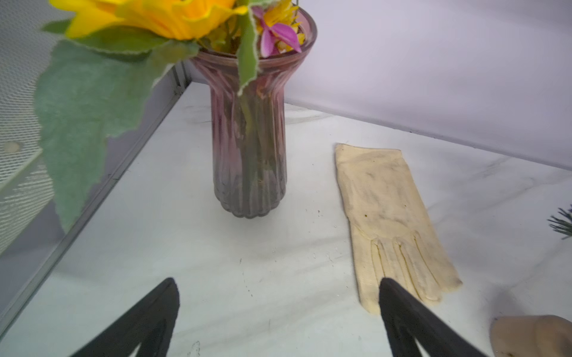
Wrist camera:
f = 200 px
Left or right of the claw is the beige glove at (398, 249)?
right

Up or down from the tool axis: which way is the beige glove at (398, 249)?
down

